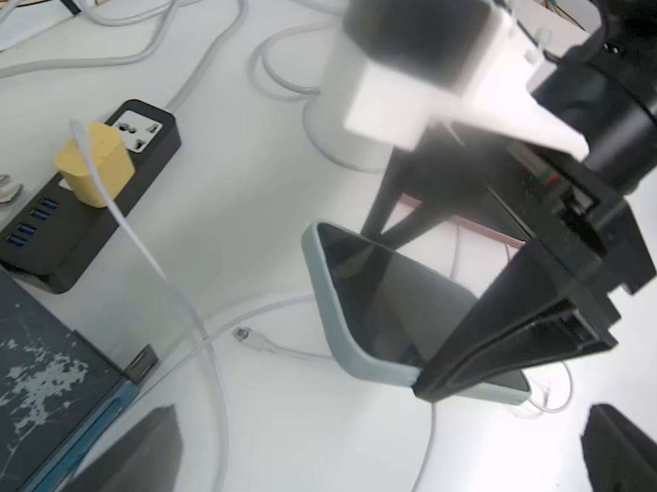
- Along the gripper's pointing direction, how far is the fingertip plane from the phone?
- 8.3 centimetres.
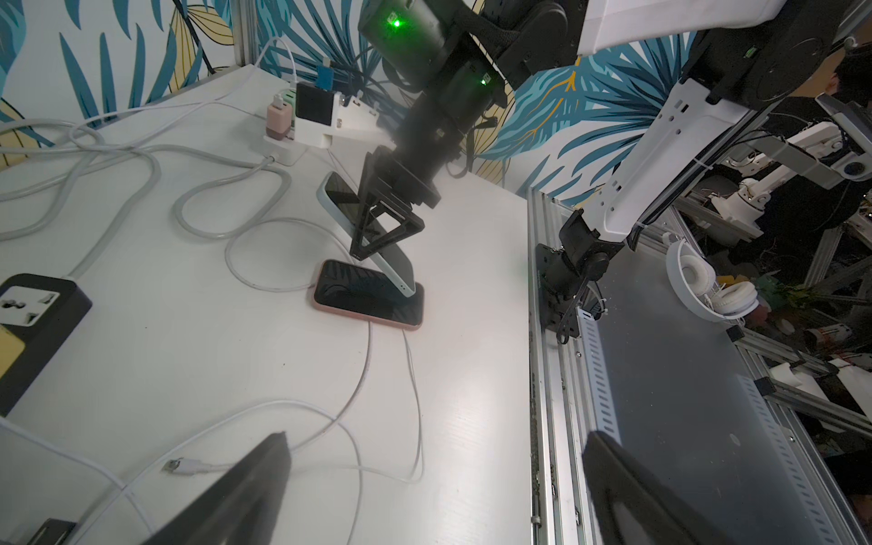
- Along the gripper's pointing direction, how far is the fingertip plane from the phone located at (355, 292)?
- 29.5 centimetres.
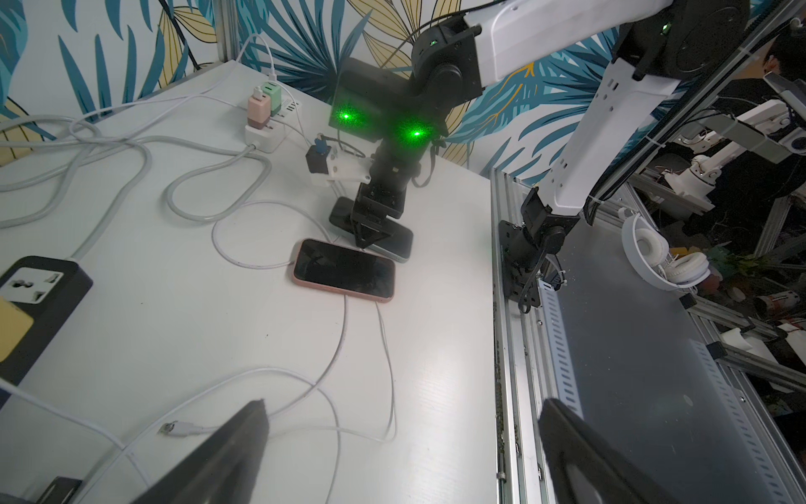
- Along the gripper's pointing direction, how far is the fingertip plane from the phone located at (334, 268)?
- 29.8 centimetres.
